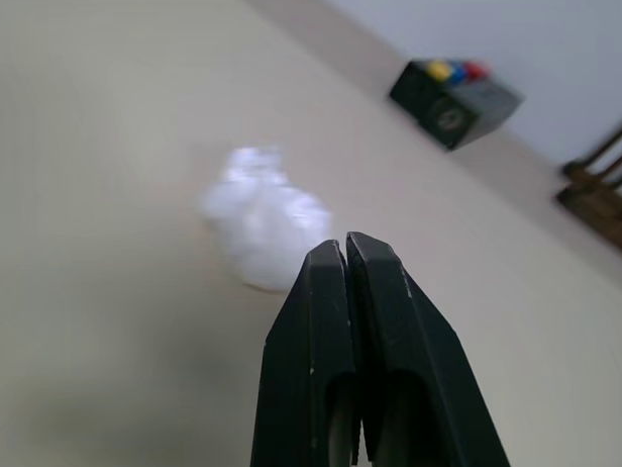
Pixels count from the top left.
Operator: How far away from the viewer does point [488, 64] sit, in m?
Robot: 0.46 m
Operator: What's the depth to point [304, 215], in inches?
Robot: 6 in
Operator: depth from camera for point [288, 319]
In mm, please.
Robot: 68 mm
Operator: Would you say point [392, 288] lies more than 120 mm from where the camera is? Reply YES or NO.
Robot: NO
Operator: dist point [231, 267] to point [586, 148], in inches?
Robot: 18 in
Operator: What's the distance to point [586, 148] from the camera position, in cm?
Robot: 45 cm
